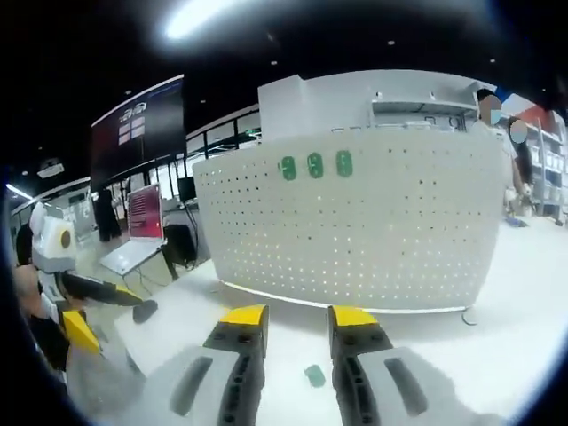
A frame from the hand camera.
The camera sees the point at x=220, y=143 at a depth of 401.5 cm.
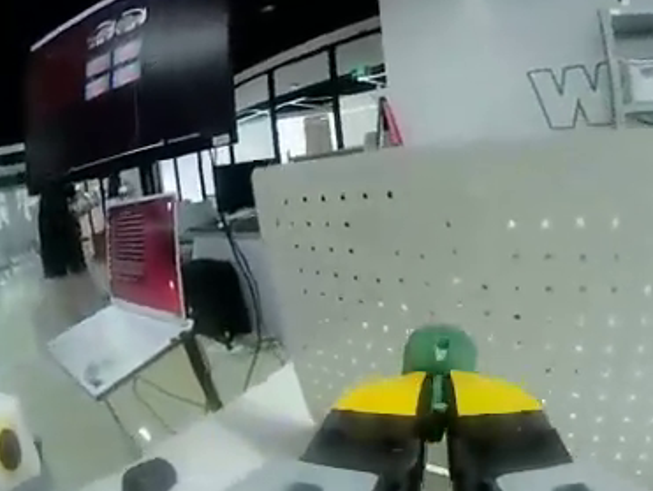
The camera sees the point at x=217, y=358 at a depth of 233.1 cm.
